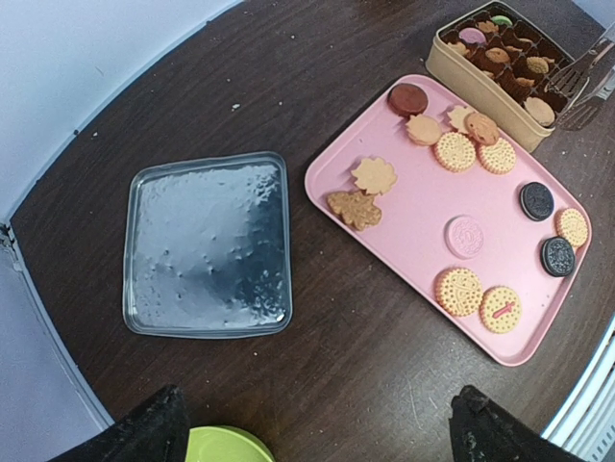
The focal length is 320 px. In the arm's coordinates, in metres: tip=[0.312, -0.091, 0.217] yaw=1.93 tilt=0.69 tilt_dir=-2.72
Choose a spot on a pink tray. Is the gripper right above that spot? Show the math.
Pink tray: pixel (428, 196)
Going straight down, the gripper lands at: (331, 354)
Gap right in the image ≈ 0.102 m
Gap up in the image ≈ 0.156 m
Image right, in the arm's axes = (cos(yaw), sin(yaw)) = (cos(1.93), sin(1.93)) = (-0.352, 0.936)
Image up, in the arm's axes = (-sin(yaw), cos(yaw)) = (-0.936, -0.352)
Move = gap right × image right + gap up × image up = 0.102 × (-0.352, 0.936) + 0.156 × (-0.936, -0.352) = (-0.182, 0.041) m
New position = tip + move = (0.312, -0.091) + (-0.182, 0.041) = (0.130, -0.050) m
Length of the move = √((-0.182)² + 0.041²) = 0.187 m
Lined up (within 0.02 m)? 0.187 ≥ 0.02, so no
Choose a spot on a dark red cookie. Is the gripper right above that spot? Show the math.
Dark red cookie: pixel (406, 98)
Going straight down, the gripper lands at: (331, 354)
Gap right in the image ≈ 0.090 m
Gap up in the image ≈ 0.272 m
Image right, in the arm's axes = (cos(yaw), sin(yaw)) = (cos(1.93), sin(1.93)) = (-0.352, 0.936)
Image up, in the arm's axes = (-sin(yaw), cos(yaw)) = (-0.936, -0.352)
Move = gap right × image right + gap up × image up = 0.090 × (-0.352, 0.936) + 0.272 × (-0.936, -0.352) = (-0.286, -0.012) m
New position = tip + move = (0.312, -0.091) + (-0.286, -0.012) = (0.026, -0.103) m
Length of the move = √((-0.286)² + (-0.012)²) = 0.286 m
Lined up (within 0.02 m)? 0.286 ≥ 0.02, so no
